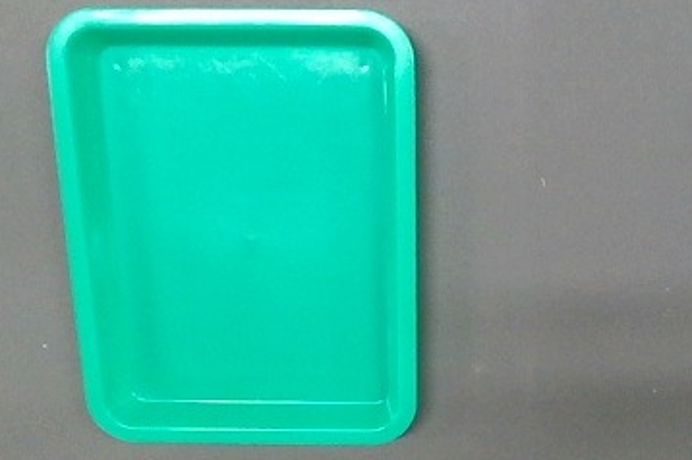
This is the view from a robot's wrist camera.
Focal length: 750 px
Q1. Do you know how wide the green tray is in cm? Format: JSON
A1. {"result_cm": 26.2}

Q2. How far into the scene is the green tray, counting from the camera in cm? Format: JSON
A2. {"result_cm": 57.8}

